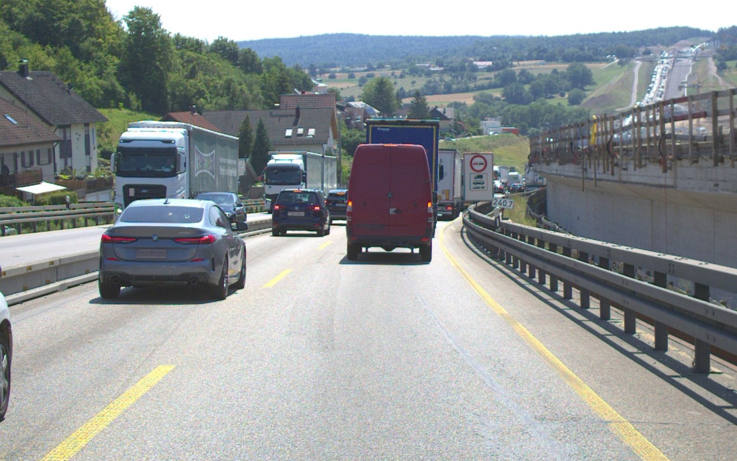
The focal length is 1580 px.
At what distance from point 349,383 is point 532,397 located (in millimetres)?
1560

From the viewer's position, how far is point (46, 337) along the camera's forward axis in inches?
645

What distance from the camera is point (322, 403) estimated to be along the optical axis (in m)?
11.5

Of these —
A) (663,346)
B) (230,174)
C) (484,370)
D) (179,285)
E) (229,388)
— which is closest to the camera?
(229,388)

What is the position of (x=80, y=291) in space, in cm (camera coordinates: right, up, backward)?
(-436, -91, -2382)

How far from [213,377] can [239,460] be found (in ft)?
13.3

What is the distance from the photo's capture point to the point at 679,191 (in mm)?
43925

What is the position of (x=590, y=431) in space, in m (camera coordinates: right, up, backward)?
(1.46, -1.31, -10.36)

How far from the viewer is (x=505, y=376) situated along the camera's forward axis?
44.9 ft

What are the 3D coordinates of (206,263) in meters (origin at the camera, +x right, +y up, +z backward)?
(-2.19, -0.45, -21.21)

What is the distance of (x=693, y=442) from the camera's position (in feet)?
33.1

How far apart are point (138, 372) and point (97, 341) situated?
2.80m

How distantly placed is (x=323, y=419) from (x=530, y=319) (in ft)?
31.0

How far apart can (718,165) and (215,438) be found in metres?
29.4

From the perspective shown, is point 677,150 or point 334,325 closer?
point 334,325

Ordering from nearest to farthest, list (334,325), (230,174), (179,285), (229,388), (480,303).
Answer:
(229,388), (334,325), (179,285), (480,303), (230,174)

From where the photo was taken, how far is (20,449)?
9.36 metres

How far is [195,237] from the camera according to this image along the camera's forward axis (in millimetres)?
21181

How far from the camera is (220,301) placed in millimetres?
22001

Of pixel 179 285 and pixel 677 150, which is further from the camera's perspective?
pixel 677 150

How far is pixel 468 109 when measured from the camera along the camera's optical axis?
64993mm

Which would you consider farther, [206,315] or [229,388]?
[206,315]

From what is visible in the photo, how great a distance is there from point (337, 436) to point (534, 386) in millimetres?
3344
